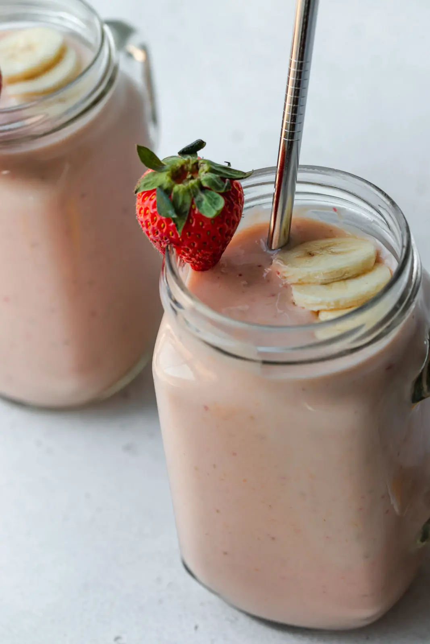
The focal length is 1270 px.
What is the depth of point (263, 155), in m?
0.560
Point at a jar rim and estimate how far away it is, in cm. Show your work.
Pixel: (325, 326)
Edge pixels: (163, 302), (420, 270)
Size in the image = sqrt((420 - 163)^2 + (302 - 270)^2) = 259 px
True size ≈ 6.9 cm
Distance from the camera = focal length * true size / size in the image = 1270 * 6.9 / 259 = 33.8 cm
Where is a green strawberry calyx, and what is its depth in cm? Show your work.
Pixel: (186, 182)
Edge pixels: (142, 177), (248, 176)
Size in the image = sqrt((248 - 142)^2 + (177 - 176)^2) = 106 px
True size ≈ 2.8 cm
Distance from the camera = focal length * true size / size in the image = 1270 * 2.8 / 106 = 33.5 cm
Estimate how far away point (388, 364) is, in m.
0.342
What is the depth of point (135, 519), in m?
0.459
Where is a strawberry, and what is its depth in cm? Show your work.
Pixel: (190, 205)
Edge pixels: (142, 145), (218, 260)
Size in the image = sqrt((218 - 142)^2 + (260 - 145)^2) = 138 px
True size ≈ 3.7 cm
Distance from the camera = focal length * true size / size in the image = 1270 * 3.7 / 138 = 34.1 cm
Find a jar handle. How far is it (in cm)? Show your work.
Pixel: (143, 61)
Edge pixels: (120, 20), (156, 143)
Size in the image = sqrt((156 - 120)^2 + (143 - 20)^2) = 128 px
True size ≈ 4.7 cm
Distance from the camera = focal length * true size / size in the image = 1270 * 4.7 / 128 = 46.6 cm
